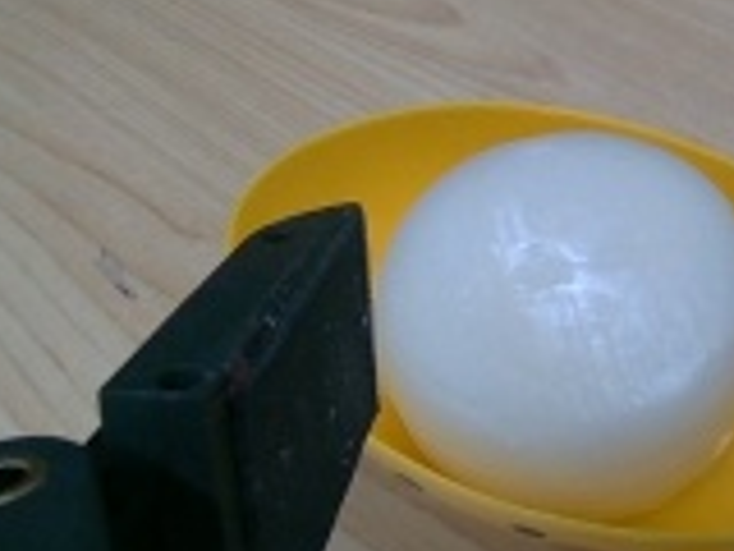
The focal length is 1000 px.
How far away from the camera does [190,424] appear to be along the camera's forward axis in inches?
2.83

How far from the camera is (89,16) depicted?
1.067 ft

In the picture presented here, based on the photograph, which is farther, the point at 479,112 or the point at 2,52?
the point at 2,52

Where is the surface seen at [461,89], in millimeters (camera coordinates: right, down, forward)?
(26, -51, 274)

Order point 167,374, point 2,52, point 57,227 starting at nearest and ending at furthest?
point 167,374 → point 57,227 → point 2,52

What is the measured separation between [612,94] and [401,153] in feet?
0.289

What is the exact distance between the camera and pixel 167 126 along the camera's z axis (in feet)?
0.959

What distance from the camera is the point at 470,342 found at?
156mm

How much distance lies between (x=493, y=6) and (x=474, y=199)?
0.139m

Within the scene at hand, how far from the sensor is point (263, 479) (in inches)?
3.06

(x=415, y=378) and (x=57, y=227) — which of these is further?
(x=57, y=227)

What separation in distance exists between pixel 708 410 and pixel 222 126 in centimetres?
17.6

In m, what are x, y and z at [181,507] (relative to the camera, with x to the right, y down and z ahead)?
(-0.012, 0.016, 0.074)

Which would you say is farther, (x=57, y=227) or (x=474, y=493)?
(x=57, y=227)

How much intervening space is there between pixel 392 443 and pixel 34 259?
139mm

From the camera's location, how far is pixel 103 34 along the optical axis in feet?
1.048

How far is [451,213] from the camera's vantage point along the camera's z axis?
0.168 m

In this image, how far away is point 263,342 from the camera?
81 millimetres

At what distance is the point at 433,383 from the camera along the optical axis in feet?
0.520

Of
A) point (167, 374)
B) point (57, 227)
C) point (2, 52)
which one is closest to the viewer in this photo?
point (167, 374)

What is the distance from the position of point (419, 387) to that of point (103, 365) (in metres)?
0.115

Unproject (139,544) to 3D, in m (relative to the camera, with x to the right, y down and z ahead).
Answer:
(-0.015, 0.019, 0.075)

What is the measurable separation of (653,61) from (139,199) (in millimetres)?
141
